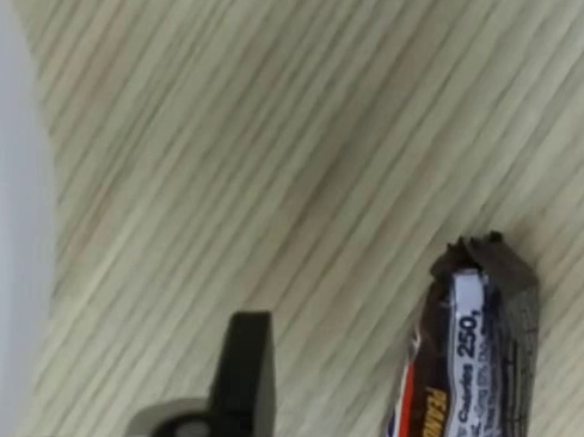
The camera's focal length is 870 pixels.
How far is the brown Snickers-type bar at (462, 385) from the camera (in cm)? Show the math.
Real size ≈ 2.9 cm
Edges: (403, 373), (532, 399)
Size in pixels = √((532 − 403)² + (399 − 373)²) = 132 px
Depth = focal length × real size / size in pixels = 870 × 2.9 / 132 = 19.1 cm
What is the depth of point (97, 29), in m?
0.202
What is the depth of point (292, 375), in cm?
21.7
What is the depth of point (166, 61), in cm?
20.3
